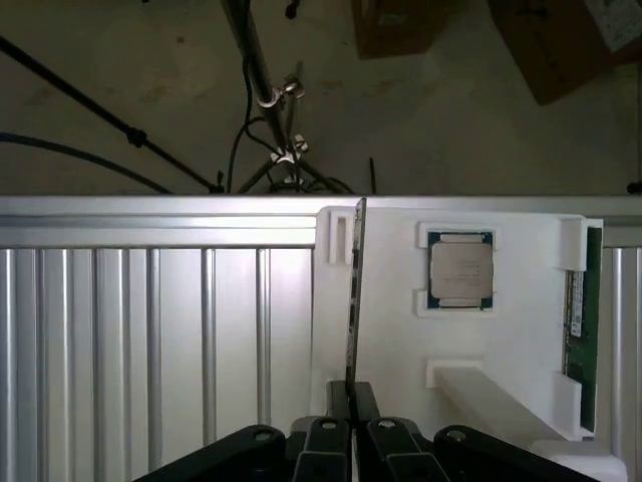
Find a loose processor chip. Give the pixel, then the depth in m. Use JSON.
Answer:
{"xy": [461, 272], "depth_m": 0.264}

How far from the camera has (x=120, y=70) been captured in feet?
3.679

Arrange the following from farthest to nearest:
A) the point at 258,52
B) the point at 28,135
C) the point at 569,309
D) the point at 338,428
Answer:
the point at 28,135
the point at 258,52
the point at 569,309
the point at 338,428

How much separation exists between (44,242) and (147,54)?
1053 millimetres

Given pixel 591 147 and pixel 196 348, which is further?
pixel 591 147

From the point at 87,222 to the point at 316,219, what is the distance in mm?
162

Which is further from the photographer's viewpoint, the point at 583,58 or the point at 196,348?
the point at 583,58

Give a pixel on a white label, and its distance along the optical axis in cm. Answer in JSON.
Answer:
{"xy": [578, 310], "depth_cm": 26.5}

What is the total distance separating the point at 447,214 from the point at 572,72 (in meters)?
1.005

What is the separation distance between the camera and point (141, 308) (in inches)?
11.00

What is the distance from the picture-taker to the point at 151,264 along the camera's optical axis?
280mm

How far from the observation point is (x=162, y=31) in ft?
3.701

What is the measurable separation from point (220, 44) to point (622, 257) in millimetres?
1148

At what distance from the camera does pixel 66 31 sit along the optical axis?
3.677ft

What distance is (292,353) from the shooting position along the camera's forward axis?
0.926 feet

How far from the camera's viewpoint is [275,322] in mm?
282

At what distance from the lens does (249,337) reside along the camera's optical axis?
0.925ft

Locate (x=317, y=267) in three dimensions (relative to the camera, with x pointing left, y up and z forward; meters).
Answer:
(0.002, -0.015, 0.273)

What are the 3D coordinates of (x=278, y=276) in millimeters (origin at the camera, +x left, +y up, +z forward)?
(30, -22, 282)

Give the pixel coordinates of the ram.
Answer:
(354, 291)

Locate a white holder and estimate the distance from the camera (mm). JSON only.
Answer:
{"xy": [503, 340], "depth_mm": 275}
